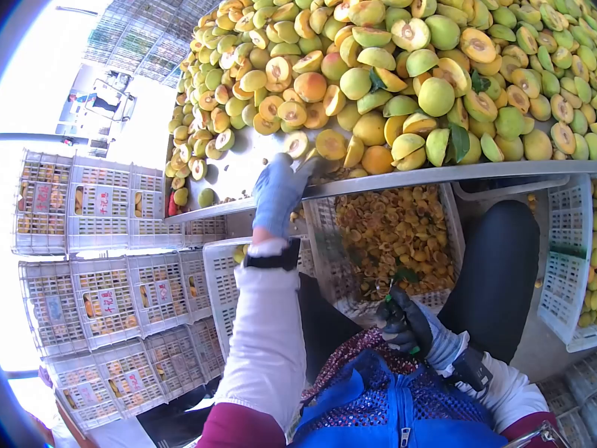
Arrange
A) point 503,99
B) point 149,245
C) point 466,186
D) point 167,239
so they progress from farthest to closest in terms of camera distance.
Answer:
point 167,239, point 149,245, point 466,186, point 503,99

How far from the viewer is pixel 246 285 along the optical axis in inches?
12.10

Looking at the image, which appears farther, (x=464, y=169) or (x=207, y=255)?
(x=207, y=255)

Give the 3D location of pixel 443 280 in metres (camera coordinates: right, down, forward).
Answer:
(0.434, 0.172, 0.577)

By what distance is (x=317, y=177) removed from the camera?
41.7cm

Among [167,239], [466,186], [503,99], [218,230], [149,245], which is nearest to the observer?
[503,99]

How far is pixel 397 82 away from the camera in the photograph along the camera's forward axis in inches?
10.62

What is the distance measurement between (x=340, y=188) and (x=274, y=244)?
14.7 centimetres

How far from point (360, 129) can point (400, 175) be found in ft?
0.379

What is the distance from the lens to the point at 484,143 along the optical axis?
0.245 m

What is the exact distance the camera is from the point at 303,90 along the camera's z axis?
1.177 feet

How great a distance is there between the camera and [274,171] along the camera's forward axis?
35.2 centimetres

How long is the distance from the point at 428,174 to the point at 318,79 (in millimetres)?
252

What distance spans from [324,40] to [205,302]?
1.153m

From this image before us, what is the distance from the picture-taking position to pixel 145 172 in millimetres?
781

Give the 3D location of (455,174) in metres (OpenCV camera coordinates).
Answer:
(0.227, -0.074, 0.274)

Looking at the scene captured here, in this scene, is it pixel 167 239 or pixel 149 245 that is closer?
pixel 149 245

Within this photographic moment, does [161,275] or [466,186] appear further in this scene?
[161,275]

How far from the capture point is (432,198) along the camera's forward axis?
1.781ft

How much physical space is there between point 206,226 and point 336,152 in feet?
2.834

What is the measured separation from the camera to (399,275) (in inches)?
24.68

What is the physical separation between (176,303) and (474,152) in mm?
1149

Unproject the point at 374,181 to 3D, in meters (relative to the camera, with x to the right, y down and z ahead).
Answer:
(0.118, -0.067, 0.339)
